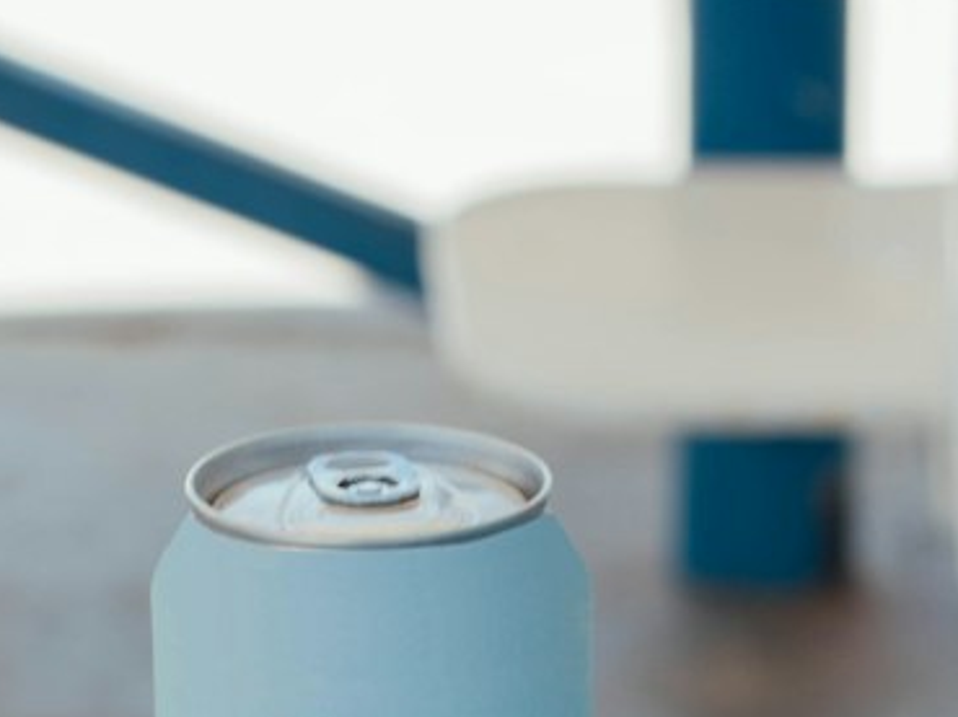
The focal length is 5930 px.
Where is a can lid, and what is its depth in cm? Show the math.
Position in the image: (366, 490)
Opposite edges: (187, 490), (550, 485)
Apparent size = sqrt((550 - 187)^2 + (490 - 485)^2) = 363 px
Actual size ≈ 5.3 cm
Depth = focal length * actual size / apparent size = 5930 * 5.3 / 363 = 86.6 cm
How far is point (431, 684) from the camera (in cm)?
86.0
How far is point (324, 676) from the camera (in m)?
0.86
